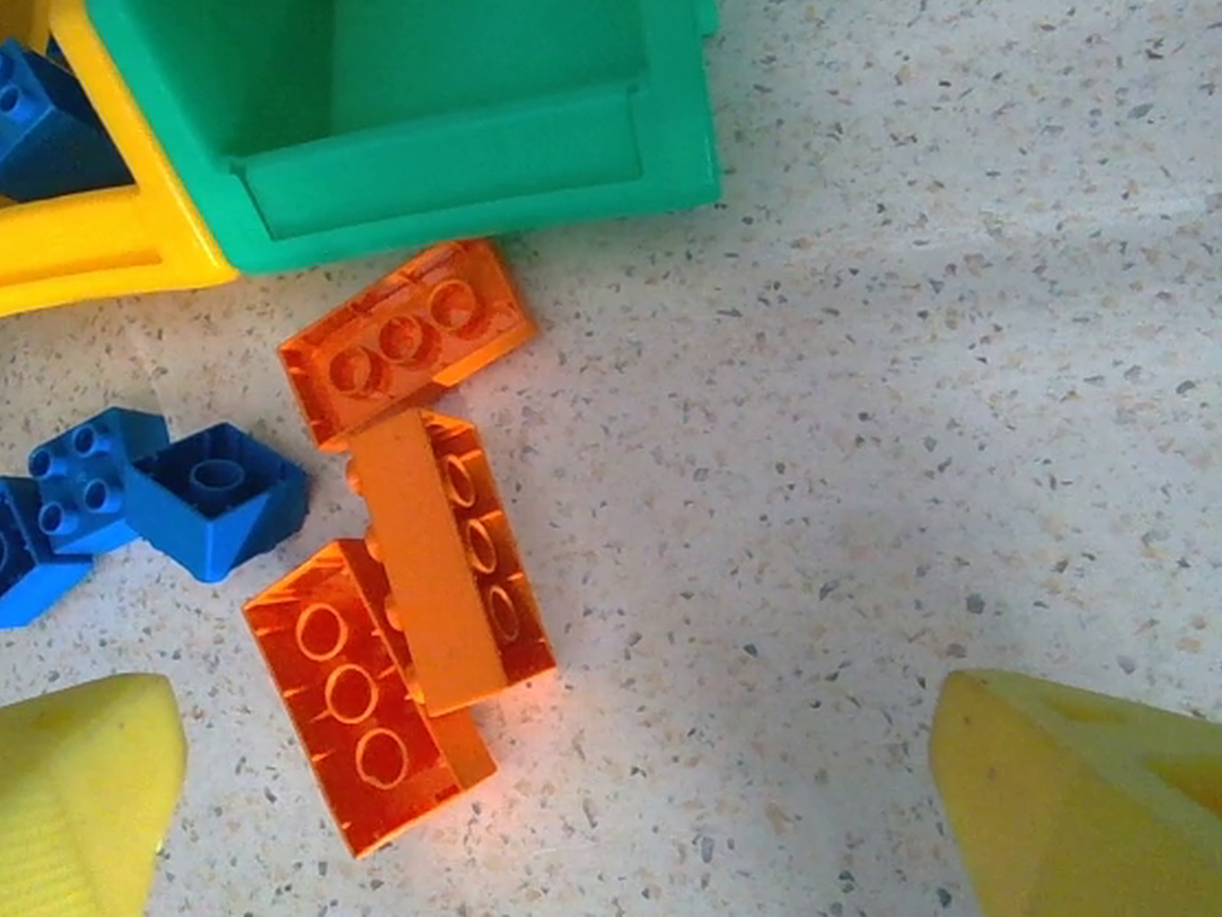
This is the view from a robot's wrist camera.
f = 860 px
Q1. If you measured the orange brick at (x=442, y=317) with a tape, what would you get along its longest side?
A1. approximately 6.4 centimetres

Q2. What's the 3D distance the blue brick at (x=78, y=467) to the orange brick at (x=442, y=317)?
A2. approximately 11.2 centimetres

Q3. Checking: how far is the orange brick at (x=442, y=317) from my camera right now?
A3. approximately 21.8 centimetres

